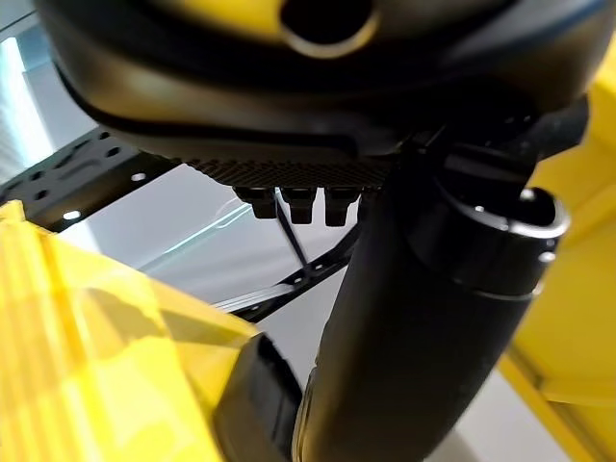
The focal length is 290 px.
<question>How far is the point at <94, 353> from me, looking through this camera (cm)?</question>
<answer>17.4 centimetres</answer>
<question>What depth would a depth sensor at the camera report for the point at <235, 147> (cm)?</question>
<answer>5.8 centimetres</answer>
<question>Could you estimate how far the point at <255, 168> is from the camera (cm)?</question>
<answer>7.3 centimetres</answer>
<question>Which is closer to the camera if you compare the point at <331, 413> and the point at <523, 56>?</question>
<answer>the point at <523, 56></answer>
<question>Report the depth value at the point at <96, 257>. Measure in cm.</question>
<answer>23.3 centimetres</answer>
<question>If you stretched a string from the point at <523, 56> straight to the point at <94, 353>, how long would it be (cm)?</question>
<answer>23.0 centimetres</answer>
